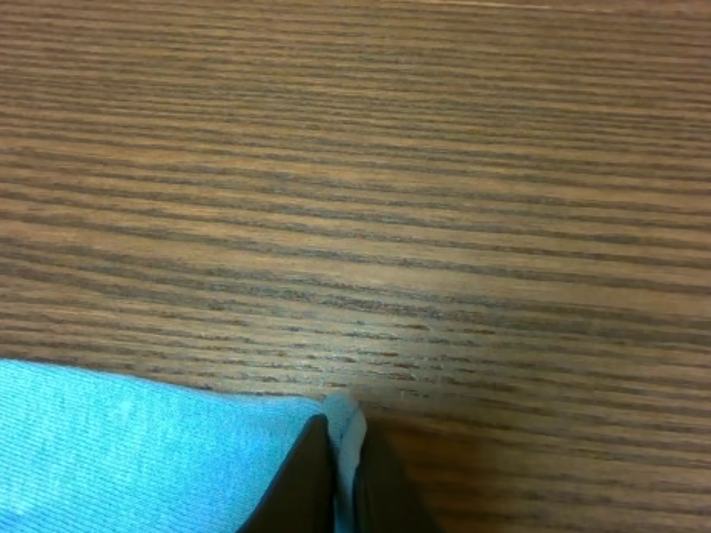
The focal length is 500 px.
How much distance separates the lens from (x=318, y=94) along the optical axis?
0.13 meters

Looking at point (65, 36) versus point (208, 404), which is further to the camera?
point (65, 36)

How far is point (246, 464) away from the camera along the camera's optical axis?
99 millimetres

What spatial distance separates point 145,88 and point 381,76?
0.06 metres

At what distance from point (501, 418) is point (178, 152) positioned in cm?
9.8

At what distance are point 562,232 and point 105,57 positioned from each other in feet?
0.42

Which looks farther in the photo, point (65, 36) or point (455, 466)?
point (65, 36)

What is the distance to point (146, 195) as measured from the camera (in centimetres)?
12.0

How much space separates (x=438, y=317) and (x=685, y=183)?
0.07 meters

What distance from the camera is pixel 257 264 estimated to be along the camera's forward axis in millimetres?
114

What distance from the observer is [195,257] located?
0.377 feet

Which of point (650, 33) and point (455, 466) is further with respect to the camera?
point (650, 33)

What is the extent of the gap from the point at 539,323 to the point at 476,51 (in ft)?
0.24

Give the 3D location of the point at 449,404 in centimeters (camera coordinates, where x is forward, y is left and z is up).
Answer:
(10.3, -1.9, -2.8)

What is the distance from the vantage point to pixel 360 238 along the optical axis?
0.380 ft

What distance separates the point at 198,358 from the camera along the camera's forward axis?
10.7 cm

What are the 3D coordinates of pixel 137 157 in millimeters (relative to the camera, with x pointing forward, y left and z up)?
(124, 55, 28)

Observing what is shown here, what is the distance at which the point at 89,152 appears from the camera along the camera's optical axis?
125mm

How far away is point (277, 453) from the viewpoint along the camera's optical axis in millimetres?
99

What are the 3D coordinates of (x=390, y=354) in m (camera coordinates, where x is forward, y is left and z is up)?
(0.107, -0.007, -0.019)

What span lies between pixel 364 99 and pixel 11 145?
0.09m
